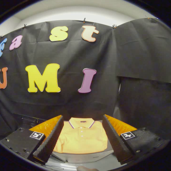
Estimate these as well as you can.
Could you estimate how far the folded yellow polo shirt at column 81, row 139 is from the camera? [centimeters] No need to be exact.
29
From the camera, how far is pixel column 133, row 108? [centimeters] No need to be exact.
54
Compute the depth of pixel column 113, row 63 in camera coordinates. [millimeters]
691
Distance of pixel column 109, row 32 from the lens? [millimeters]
651
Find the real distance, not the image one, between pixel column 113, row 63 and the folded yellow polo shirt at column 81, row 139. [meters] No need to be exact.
0.75
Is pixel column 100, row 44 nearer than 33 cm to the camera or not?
no
